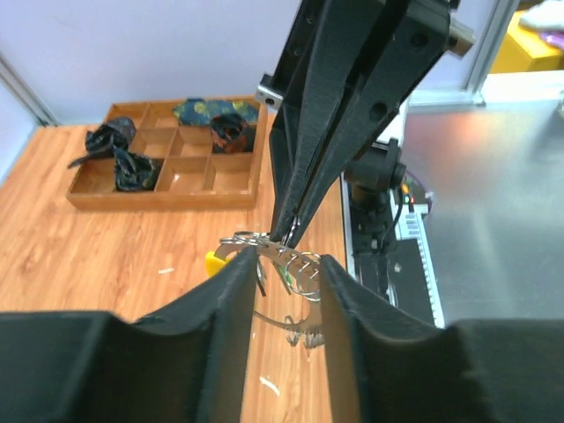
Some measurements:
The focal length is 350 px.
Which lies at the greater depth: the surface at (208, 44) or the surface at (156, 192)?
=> the surface at (208, 44)
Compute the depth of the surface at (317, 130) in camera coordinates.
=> 16.1 centimeters
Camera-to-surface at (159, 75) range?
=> 75.8 centimeters
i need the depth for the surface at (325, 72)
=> 15.2 centimeters
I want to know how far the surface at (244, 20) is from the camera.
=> 65.8 centimeters
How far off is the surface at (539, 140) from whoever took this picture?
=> 65.3 centimeters
